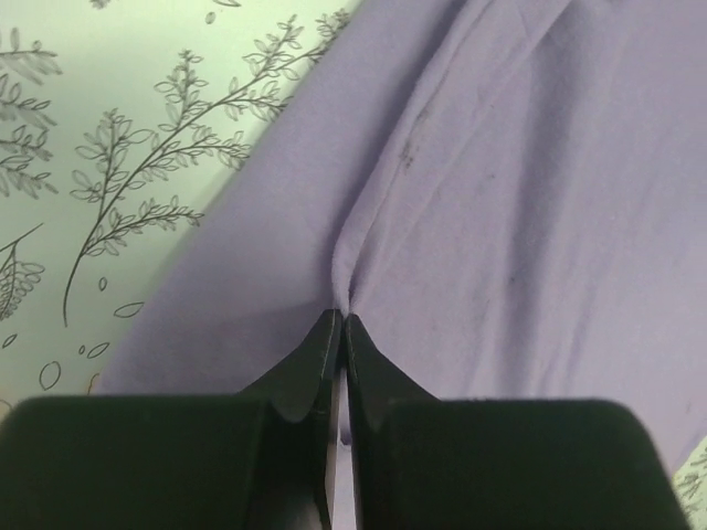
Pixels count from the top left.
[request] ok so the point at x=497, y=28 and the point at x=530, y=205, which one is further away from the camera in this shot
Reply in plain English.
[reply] Out of the point at x=497, y=28 and the point at x=530, y=205, the one further from the camera is the point at x=530, y=205.
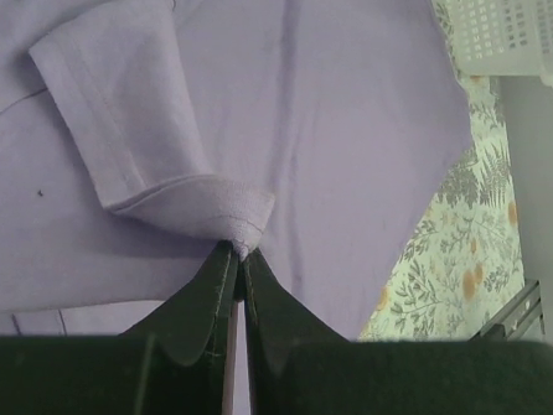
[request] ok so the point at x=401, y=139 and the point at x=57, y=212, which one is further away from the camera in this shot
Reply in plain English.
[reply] Out of the point at x=401, y=139 and the point at x=57, y=212, the one further from the camera is the point at x=401, y=139.
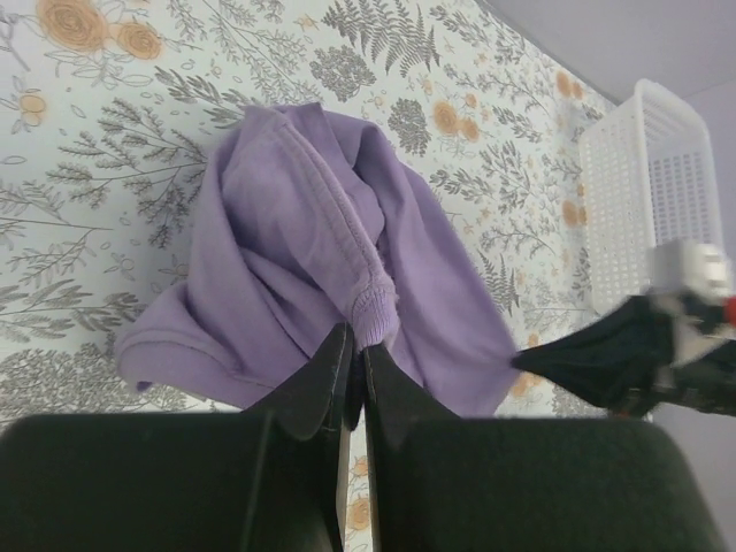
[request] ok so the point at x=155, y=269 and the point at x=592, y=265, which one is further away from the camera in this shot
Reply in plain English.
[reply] Out of the point at x=155, y=269 and the point at x=592, y=265, the one further from the camera is the point at x=592, y=265.
